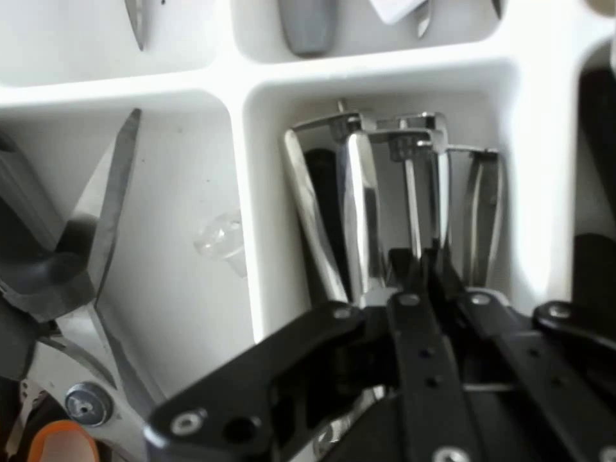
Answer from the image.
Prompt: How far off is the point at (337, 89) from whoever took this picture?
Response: The camera is 0.155 metres from the point at (337, 89).

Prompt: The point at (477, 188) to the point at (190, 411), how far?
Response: The distance is about 0.125 metres.

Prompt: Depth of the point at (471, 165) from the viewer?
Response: It's about 0.169 metres away.

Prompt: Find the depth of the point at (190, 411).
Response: That's 0.088 metres.

